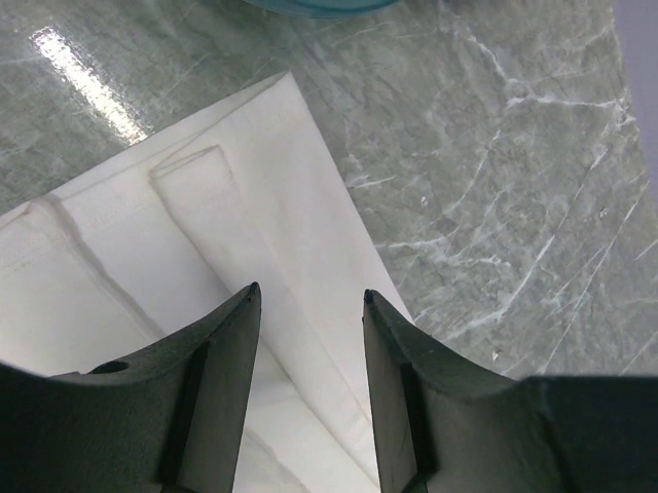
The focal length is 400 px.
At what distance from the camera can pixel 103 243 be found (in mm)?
194

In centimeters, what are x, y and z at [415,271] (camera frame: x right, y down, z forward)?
(6.6, 1.7, 30.1)

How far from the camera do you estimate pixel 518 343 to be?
38.7 cm

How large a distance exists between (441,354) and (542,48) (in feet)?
1.109

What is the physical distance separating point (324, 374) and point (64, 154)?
7.83 inches

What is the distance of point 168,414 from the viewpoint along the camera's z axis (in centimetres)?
6.6

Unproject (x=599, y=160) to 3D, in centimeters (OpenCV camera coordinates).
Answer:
(27.3, -8.9, 39.9)

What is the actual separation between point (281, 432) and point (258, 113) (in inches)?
7.98

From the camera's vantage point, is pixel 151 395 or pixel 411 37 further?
pixel 411 37

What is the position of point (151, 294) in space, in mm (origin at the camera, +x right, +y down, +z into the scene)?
(-92, 24, 210)

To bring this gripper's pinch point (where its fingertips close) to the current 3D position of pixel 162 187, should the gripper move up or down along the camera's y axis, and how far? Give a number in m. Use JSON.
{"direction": "up", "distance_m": 0.049}

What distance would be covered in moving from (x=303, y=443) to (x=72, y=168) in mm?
221

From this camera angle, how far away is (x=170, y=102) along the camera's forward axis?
0.198m

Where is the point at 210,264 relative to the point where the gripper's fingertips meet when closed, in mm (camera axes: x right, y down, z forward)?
(-59, -9, 73)

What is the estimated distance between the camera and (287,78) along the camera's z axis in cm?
22.2

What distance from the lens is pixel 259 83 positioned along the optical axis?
0.217 meters

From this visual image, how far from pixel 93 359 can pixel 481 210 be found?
287mm

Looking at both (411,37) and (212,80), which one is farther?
(411,37)

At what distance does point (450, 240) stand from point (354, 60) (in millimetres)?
152

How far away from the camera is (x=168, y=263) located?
0.694 feet

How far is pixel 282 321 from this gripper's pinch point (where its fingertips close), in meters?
0.109

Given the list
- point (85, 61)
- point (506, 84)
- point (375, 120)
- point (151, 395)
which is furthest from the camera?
point (506, 84)

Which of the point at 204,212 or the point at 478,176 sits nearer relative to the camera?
the point at 204,212

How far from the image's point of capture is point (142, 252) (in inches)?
8.04

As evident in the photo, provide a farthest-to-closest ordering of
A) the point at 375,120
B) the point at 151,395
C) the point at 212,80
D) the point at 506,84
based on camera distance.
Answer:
the point at 506,84, the point at 375,120, the point at 212,80, the point at 151,395

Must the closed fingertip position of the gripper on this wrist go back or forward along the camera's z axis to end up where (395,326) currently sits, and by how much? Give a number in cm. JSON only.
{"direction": "back", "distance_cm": 4.4}

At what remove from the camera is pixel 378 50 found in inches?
9.86
